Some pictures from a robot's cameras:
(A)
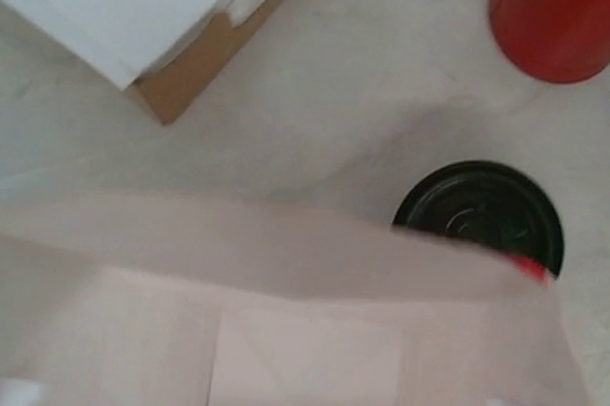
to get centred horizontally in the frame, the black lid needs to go left.
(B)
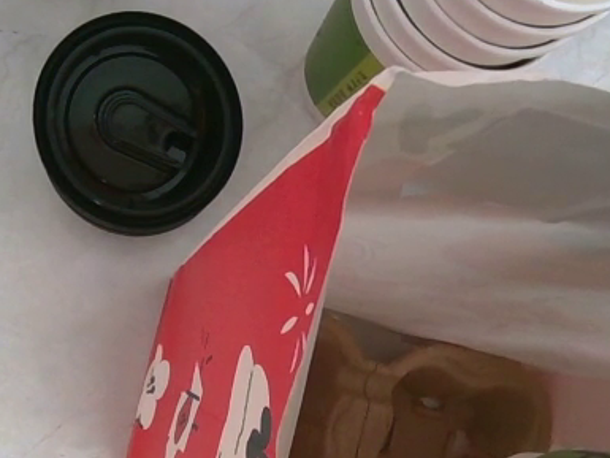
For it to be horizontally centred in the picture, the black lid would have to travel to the right.
